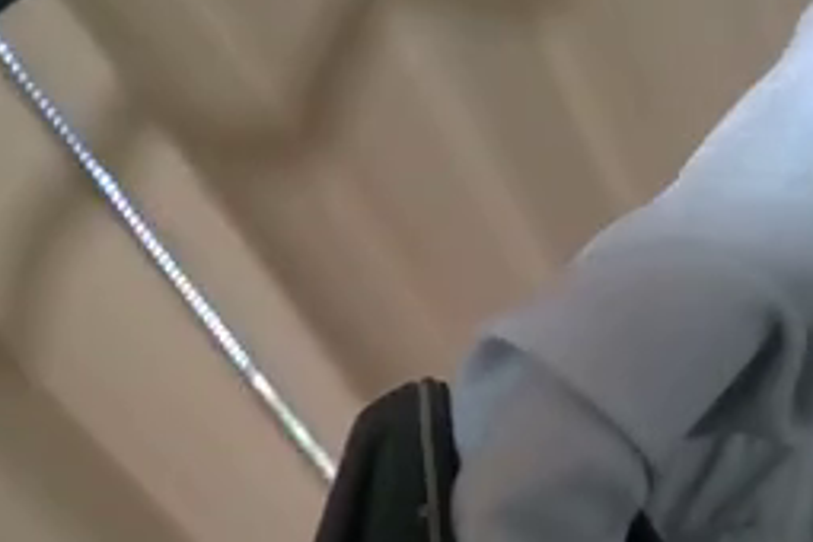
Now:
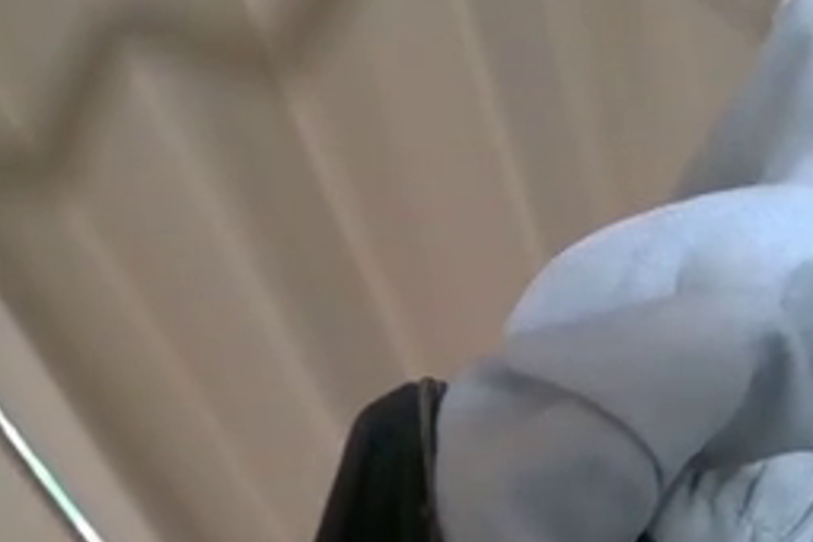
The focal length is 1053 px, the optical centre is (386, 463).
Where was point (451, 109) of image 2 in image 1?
[722, 25]
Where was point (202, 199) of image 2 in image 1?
[464, 155]
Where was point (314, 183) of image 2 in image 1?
[575, 125]
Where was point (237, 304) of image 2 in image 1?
[502, 262]
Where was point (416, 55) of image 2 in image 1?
out of view
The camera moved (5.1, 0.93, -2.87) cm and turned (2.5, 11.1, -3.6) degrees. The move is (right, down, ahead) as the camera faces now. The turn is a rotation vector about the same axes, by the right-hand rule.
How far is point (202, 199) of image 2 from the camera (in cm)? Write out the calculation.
Match in image 1: (464, 155)
Lens distortion: small
With the camera's turn undone = (464, 155) rotated by (-2.5, -11.1, 3.6) degrees = (277, 203)
Shift in x = 277 − 202 = 75 px
Pixels from centre = 277 − 386 = -109 px
Depth = (focal length × move right − pixels from centre × move ahead) / shift = (1053 × 5.1 − (-109) × (-2.87)) / 75 = (5370.3 − 312.83) / 75 = 5057.47 / 75 = 67.4 cm
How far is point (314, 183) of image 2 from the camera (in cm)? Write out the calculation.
Match in image 1: (575, 125)
Lens distortion: small
With the camera's turn undone = (575, 125) rotated by (-2.5, -11.1, 3.6) degrees = (387, 186)
Shift in x = 387 − 314 = 73 px
Pixels from centre = 387 − 386 = 1 px
Depth = (focal length × move right − pixels from centre × move ahead) / shift = (1053 × 5.1 − 1 × (-2.87)) / 73 = (5370.3 − (-2.87)) / 73 = 5373.17 / 73 = 73.6 cm
